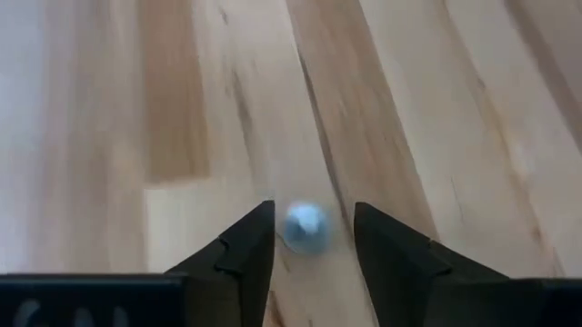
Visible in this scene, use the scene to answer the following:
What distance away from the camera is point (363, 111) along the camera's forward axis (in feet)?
0.509

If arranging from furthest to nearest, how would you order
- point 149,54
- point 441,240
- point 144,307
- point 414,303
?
point 149,54, point 441,240, point 414,303, point 144,307

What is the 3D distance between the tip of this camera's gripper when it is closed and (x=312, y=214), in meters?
0.029

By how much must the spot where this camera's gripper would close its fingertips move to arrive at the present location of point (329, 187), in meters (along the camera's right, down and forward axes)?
(0.007, -0.009, 0.033)

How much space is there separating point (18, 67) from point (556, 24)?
1.011 ft

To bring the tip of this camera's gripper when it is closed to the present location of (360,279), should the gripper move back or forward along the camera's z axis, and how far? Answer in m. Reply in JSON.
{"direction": "forward", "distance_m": 0.021}

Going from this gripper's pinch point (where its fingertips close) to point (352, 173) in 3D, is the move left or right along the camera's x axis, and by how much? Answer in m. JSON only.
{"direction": "right", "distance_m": 0.019}

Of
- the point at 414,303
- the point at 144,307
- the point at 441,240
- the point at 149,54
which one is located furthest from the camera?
the point at 149,54

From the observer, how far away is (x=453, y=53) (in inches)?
6.59

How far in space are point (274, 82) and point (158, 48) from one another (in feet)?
0.224

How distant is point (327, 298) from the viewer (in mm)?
128

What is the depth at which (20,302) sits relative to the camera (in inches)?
1.38

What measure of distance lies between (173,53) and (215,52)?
0.023m

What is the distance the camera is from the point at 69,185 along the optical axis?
0.458ft

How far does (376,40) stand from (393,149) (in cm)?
6.7

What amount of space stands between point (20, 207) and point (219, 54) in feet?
0.401

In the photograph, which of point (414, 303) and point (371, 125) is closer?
point (414, 303)

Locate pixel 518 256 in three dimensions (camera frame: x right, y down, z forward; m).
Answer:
(0.104, 0.042, 0.135)

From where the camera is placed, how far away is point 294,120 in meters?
0.153

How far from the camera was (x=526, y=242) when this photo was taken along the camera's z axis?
0.448 ft

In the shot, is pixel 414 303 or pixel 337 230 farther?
pixel 337 230

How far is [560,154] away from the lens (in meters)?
0.150

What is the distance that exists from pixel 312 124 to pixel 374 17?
3.15 inches

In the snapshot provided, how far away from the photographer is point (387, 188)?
143 millimetres

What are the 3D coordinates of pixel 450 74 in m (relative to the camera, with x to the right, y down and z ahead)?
(0.088, -0.051, 0.163)

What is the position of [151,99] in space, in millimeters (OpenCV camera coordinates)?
(-75, -35, 154)

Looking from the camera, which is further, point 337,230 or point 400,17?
point 400,17
